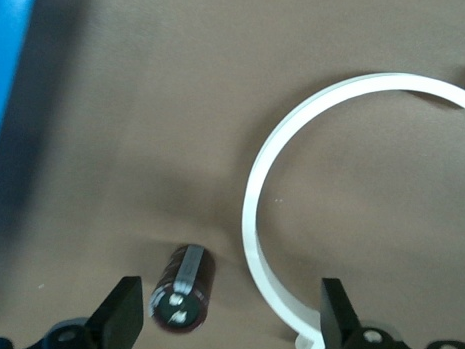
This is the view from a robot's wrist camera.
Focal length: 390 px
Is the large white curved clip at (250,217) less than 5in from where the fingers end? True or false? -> true
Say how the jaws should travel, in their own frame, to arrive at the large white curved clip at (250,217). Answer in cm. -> right 0.8 / up 2.8 / forward 4.5
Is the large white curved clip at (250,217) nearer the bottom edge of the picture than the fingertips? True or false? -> false
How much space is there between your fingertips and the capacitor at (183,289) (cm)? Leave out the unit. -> 3.9
